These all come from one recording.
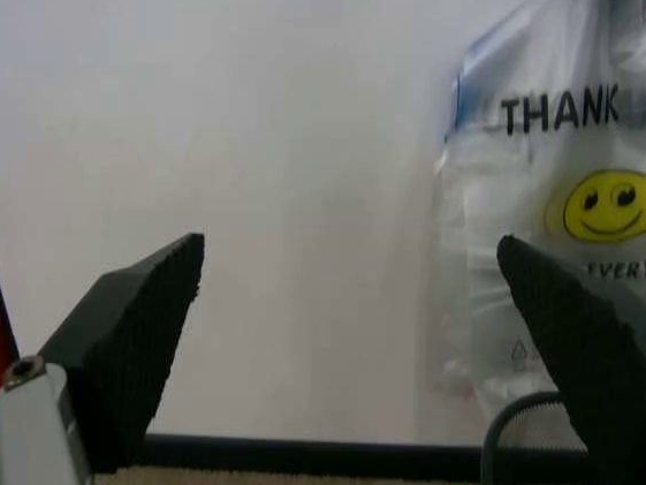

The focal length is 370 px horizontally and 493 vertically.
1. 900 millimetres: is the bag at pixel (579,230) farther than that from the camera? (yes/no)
no
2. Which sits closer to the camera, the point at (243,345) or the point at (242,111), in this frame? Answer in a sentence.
Between the point at (242,111) and the point at (243,345), the nearer to the camera turns out to be the point at (242,111).
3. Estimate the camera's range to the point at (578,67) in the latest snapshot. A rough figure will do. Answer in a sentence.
From where the picture was taken, the point at (578,67) in the latest snapshot is about 401 millimetres away.
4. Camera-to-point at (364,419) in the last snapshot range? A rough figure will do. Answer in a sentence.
Relative to the camera, the point at (364,419) in the last snapshot sits at a depth of 592 millimetres.
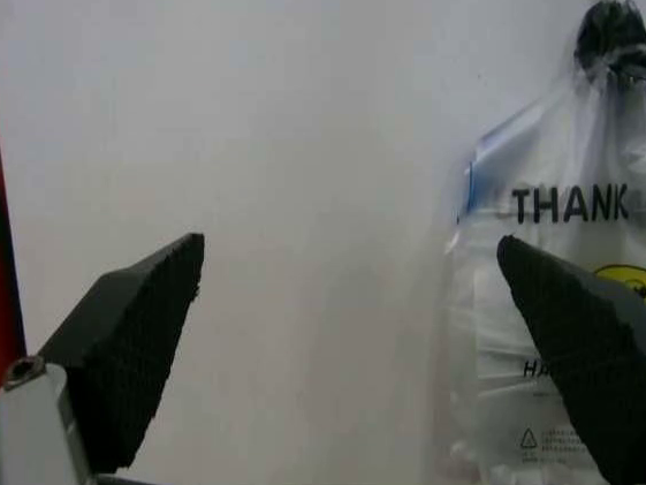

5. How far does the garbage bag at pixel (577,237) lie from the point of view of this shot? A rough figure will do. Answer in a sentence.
The garbage bag at pixel (577,237) appears at a camera distance of 428 millimetres.
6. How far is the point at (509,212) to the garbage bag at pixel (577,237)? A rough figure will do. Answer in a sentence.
In the real scene, the point at (509,212) and the garbage bag at pixel (577,237) are separated by 80 millimetres, point to point.
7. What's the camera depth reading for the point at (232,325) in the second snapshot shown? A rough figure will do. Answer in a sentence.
From where the picture was taken, the point at (232,325) in the second snapshot shown is about 545 millimetres away.
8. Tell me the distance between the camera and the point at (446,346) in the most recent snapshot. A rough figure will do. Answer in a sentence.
Seen from the camera, the point at (446,346) in the most recent snapshot lies at a depth of 450 millimetres.
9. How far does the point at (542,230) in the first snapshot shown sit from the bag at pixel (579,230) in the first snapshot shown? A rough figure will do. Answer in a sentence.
The vector from the bag at pixel (579,230) in the first snapshot shown to the point at (542,230) in the first snapshot shown has a length of 44 millimetres.
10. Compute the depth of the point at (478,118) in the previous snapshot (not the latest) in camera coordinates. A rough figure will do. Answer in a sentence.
The z-distance from the camera to the point at (478,118) in the previous snapshot (not the latest) is 417 millimetres.
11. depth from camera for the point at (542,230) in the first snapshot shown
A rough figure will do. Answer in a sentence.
The camera sees the point at (542,230) in the first snapshot shown at a depth of 418 millimetres.
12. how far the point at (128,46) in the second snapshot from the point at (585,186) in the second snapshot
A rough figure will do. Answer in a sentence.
Measured in 3D, the distance from the point at (128,46) in the second snapshot to the point at (585,186) in the second snapshot is 576 millimetres.
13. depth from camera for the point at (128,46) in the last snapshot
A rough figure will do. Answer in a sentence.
The point at (128,46) in the last snapshot has a depth from the camera of 490 millimetres.
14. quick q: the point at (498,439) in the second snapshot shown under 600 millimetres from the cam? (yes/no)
yes
